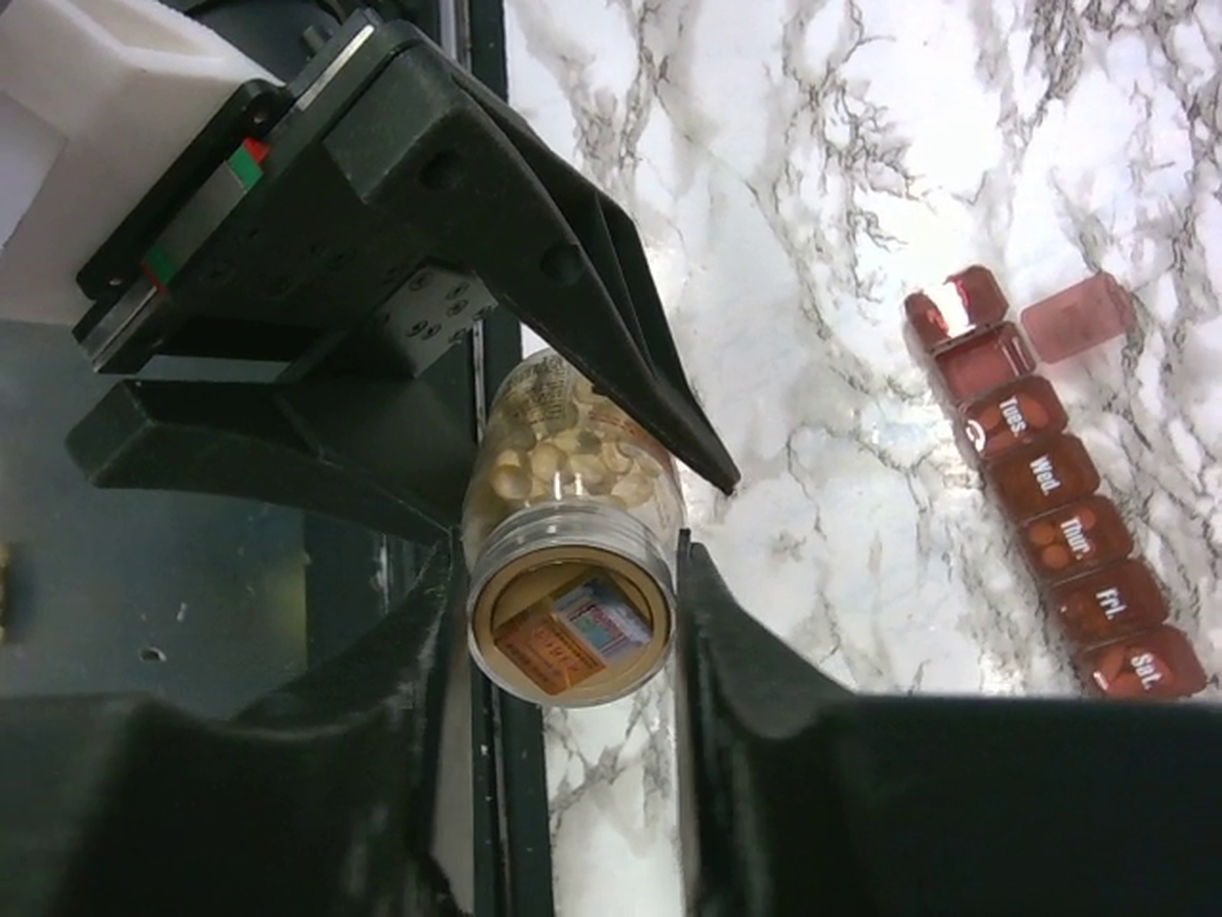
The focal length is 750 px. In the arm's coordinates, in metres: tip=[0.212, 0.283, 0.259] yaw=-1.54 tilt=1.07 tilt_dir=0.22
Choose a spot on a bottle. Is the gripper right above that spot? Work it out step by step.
Bottle: at (575, 497)
Where the gripper would land: (585, 561)
Gap right in the image ≈ 0.001 m
Gap up in the image ≈ 0.011 m
Image right, in the arm's axes = (cos(yaw), sin(yaw)) = (cos(-1.54), sin(-1.54)) = (0.031, -1.000)
Image up, in the arm's axes = (-sin(yaw), cos(yaw)) = (1.000, 0.031)
Move = gap right × image right + gap up × image up = 0.001 × (0.031, -1.000) + 0.011 × (1.000, 0.031) = (0.011, -0.001) m
New position = tip + move = (0.212, 0.283) + (0.011, -0.001) = (0.223, 0.282) m
Distance to move = √(0.011² + (-0.001)²) = 0.011 m
Lined up (within 0.02 m)? 0.011 < 0.02, so yes
